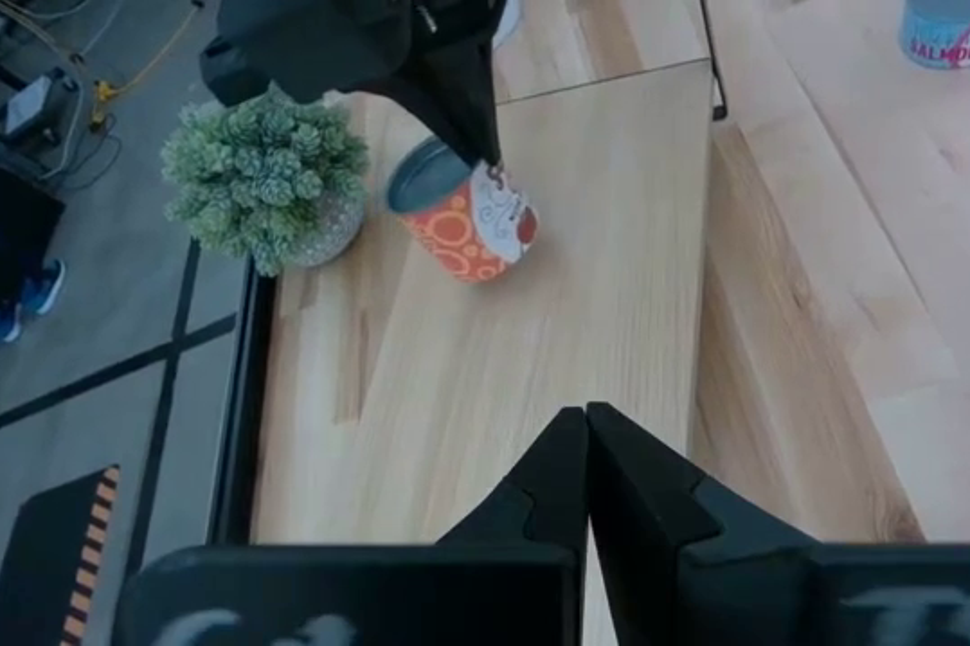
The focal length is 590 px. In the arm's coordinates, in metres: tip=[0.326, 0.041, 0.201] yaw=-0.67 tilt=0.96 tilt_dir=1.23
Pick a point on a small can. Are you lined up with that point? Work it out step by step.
Small can: at (472, 218)
Going straight down, the gripper lands at: (739, 574)
Gap right in the image ≈ -0.084 m
Gap up in the image ≈ 0.156 m
Image right, in the arm's axes = (cos(yaw), sin(yaw)) = (cos(-0.67), sin(-0.67)) = (0.784, -0.621)
Image up, in the arm's axes = (-sin(yaw), cos(yaw)) = (0.621, 0.784)
Move = gap right * image right + gap up * image up = -0.084 * (0.784, -0.621) + 0.156 * (0.621, 0.784) = (0.031, 0.174) m
Target = tip + move = (0.326, 0.041) + (0.031, 0.174) = (0.357, 0.215) m
Length of the move = sqrt(0.031^2 + 0.174^2) = 0.177 m
Lined up (within 0.02 m)? 0.177 >= 0.02, so no
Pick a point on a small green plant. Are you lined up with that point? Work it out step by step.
Small green plant: at (267, 170)
Going straight down, the gripper lands at: (739, 574)
Gap right in the image ≈ -0.250 m
Gap up in the image ≈ 0.259 m
Image right, in the arm's axes = (cos(yaw), sin(yaw)) = (cos(-0.67), sin(-0.67)) = (0.784, -0.621)
Image up, in the arm's axes = (-sin(yaw), cos(yaw)) = (0.621, 0.784)
Move = gap right * image right + gap up * image up = -0.250 * (0.784, -0.621) + 0.259 * (0.621, 0.784) = (-0.035, 0.358) m
Target = tip + move = (0.326, 0.041) + (-0.035, 0.358) = (0.291, 0.399) m
Length of the move = sqrt((-0.035)^2 + 0.358^2) = 0.360 m
Lined up (within 0.02 m)? 0.360 >= 0.02, so no
